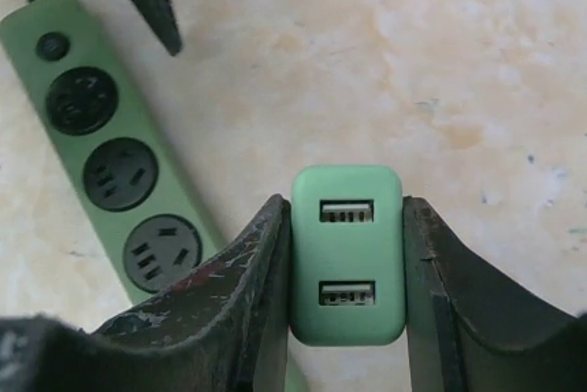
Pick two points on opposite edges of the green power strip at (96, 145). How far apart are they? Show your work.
Real span ~ 4.6 cm
Endpoints: (63, 164), (149, 118)
Span in pixels = sqrt((149 - 63)**2 + (164 - 118)**2) = 98 px
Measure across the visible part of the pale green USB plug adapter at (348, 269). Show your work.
Real span ~ 3.9 cm
Endpoints: (348, 166), (348, 346)
Span in pixels = 346 - 166 = 180 px
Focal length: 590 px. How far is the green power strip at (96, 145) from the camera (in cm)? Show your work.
Depth = focal length * real span / span in pixels = 590 * 4.6 / 98 = 27.7 cm
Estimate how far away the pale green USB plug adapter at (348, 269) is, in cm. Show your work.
Depth = focal length * real span / span in pixels = 590 * 3.9 / 180 = 12.8 cm
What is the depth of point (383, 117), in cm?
32.5
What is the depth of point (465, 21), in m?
0.34
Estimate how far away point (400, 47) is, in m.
0.34
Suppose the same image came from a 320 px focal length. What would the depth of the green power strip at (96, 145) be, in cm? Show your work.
Depth = focal length * real span / span in pixels = 320 * 4.6 / 98 = 15.0 cm
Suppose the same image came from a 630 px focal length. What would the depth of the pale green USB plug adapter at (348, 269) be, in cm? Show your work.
Depth = focal length * real span / span in pixels = 630 * 3.9 / 180 = 13.7 cm
